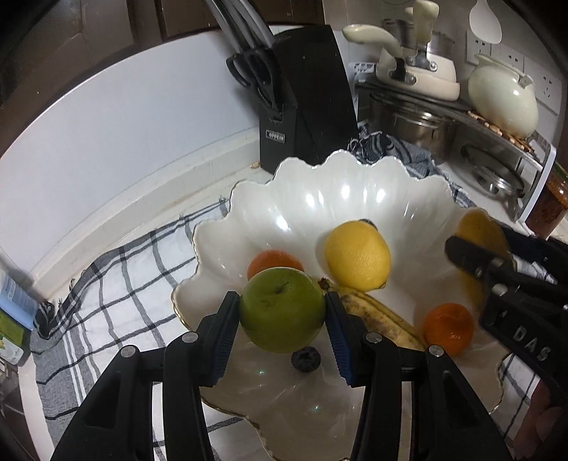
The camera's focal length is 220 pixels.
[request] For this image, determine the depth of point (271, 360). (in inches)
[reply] 5.8 inches
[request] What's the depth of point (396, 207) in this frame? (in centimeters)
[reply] 22.4 centimeters
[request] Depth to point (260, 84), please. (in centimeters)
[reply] 22.1 centimeters
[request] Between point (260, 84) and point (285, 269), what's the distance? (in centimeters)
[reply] 23.6 centimeters
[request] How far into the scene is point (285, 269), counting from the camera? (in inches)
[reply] 4.6 inches
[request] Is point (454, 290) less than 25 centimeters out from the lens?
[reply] Yes
